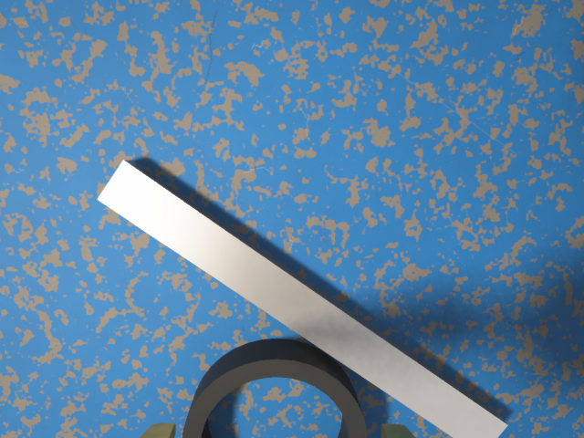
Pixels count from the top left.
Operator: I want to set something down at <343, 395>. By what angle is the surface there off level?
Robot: About 1°.
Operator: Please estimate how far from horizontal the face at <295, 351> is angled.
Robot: About 90°.
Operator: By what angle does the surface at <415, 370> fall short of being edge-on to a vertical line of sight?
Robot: About 90°.
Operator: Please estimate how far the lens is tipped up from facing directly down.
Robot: About 9°.
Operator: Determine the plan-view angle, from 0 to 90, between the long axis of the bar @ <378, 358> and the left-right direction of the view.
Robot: About 36°.
